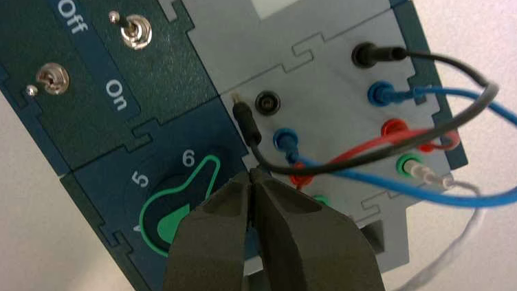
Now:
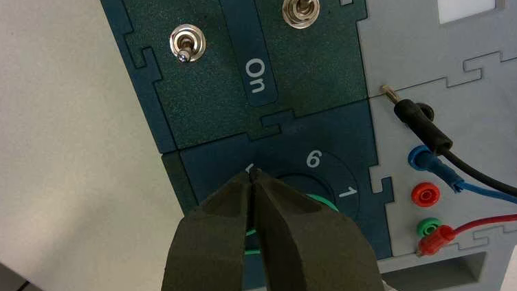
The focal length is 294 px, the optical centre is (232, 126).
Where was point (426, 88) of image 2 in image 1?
[267, 77]
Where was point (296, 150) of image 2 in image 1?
[170, 153]
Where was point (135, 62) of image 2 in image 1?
[18, 103]
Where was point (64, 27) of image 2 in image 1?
out of view
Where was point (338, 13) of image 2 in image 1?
[168, 29]
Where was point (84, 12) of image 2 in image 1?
hidden
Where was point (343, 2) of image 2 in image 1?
[170, 19]
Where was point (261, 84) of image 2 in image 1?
[123, 101]
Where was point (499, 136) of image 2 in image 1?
[350, 107]
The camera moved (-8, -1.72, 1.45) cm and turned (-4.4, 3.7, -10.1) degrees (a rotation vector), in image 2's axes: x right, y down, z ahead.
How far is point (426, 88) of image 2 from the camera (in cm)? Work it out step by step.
In image 1: (267, 77)
Lens distortion: small
With the camera's turn undone = (267, 77) rotated by (4.4, -3.7, 10.1) degrees = (258, 59)
Disparity in x = 258 − 426 = -168 px
Pixels from centre = 258 − 232 = 26 px
Depth = (focal length × move right − pixels from centre × move ahead) / disparity = (294 × (-8) − 26 × 1.45) / (-168) = (-2352 − 37.7) / (-168) = -2389.7 / (-168) = 14.2 cm
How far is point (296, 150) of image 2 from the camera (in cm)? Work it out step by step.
In image 1: (170, 153)
Lens distortion: small
With the camera's turn undone = (170, 153) rotated by (4.4, -3.7, 10.1) degrees = (148, 118)
Disparity in x = 148 − 296 = -148 px
Pixels from centre = 148 − 232 = -84 px
Depth = (focal length × move right − pixels from centre × move ahead) / disparity = (294 × (-8) − (-84) × 1.45) / (-148) = (-2352 − (-121.8)) / (-148) = -2230.2 / (-148) = 15.1 cm
